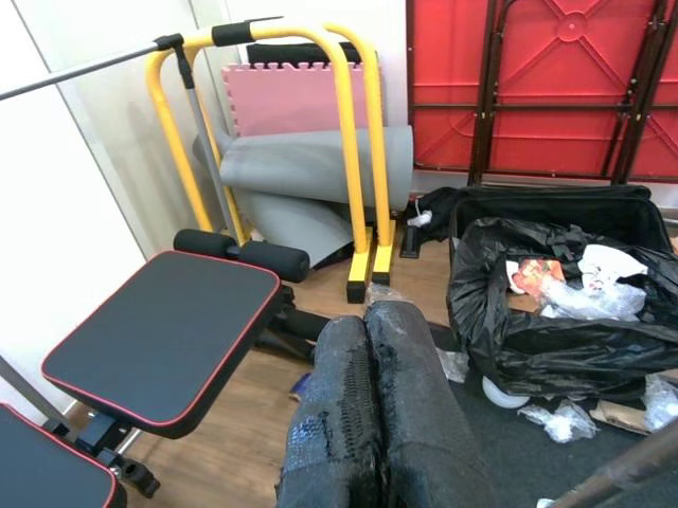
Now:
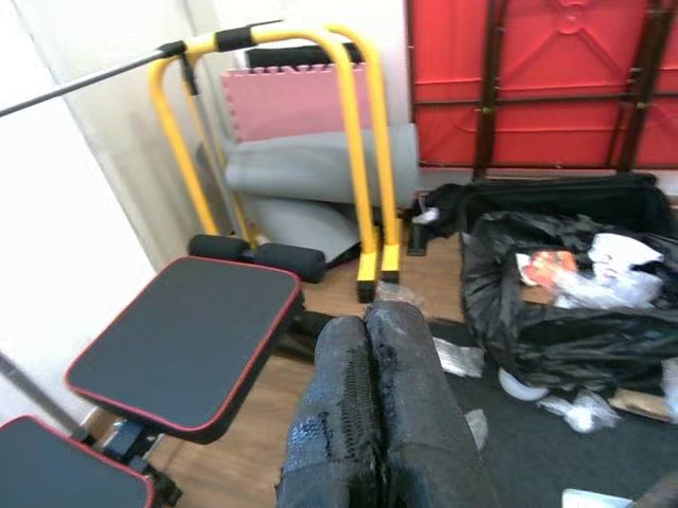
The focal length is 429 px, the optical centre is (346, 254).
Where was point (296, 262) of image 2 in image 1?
[278, 261]
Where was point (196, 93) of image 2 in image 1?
[192, 87]
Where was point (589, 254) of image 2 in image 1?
[578, 265]
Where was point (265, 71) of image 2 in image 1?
[265, 67]
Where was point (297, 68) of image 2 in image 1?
[297, 65]
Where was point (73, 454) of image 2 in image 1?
[42, 444]
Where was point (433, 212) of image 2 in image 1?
[428, 215]
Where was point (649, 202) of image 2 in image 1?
[641, 215]
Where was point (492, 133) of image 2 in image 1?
[489, 139]
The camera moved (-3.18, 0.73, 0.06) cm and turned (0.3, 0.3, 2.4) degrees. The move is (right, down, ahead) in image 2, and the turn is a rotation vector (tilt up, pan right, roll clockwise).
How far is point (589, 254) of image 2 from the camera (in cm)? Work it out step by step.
Match in image 1: (578, 265)
Lens distortion: small
Corrected for the turn = (578, 265) rotated by (-0.3, -0.3, -2.4) degrees = (575, 258)
Shift in x = 575 − 589 = -14 px
Pixels from centre = 575 − 346 = 229 px
Depth = (focal length × move right − pixels from centre × move ahead) ÷ shift = (429 × (-3.18) − 229 × 0.06) ÷ (-14) = (-1364.22 − 13.74) ÷ (-14) = -1377.96 ÷ (-14) = 98.4 cm
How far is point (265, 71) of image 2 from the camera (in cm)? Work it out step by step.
Match in image 1: (265, 67)
Lens distortion: small
Corrected for the turn = (265, 67) rotated by (-0.3, -0.3, -2.4) degrees = (255, 73)
Shift in x = 255 − 265 = -10 px
Pixels from centre = 255 − 346 = -91 px
Depth = (focal length × move right − pixels from centre × move ahead) ÷ shift = (429 × (-3.18) − (-91) × 0.06) ÷ (-10) = (-1364.22 − (-5.46)) ÷ (-10) = -1358.76 ÷ (-10) = 135.9 cm
